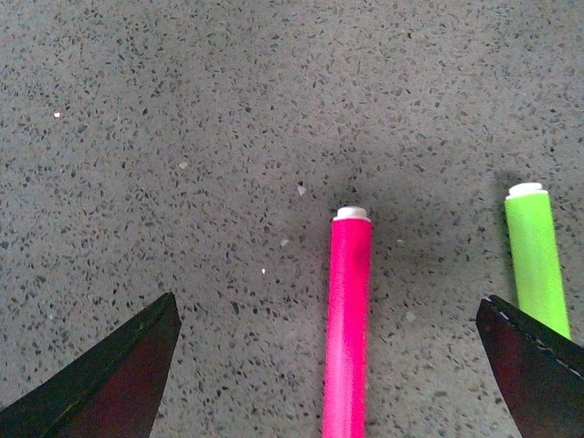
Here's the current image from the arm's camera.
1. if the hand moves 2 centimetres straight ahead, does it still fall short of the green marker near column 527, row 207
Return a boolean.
true
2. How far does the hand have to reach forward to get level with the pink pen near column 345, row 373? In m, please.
0.008 metres
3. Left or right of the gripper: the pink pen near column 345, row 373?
right
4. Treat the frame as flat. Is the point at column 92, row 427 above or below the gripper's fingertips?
below
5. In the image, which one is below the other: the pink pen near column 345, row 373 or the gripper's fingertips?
the pink pen near column 345, row 373
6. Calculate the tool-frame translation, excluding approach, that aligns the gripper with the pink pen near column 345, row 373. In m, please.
right: 0.011 metres, down: 0.040 metres
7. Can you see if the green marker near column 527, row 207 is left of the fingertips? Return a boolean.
false
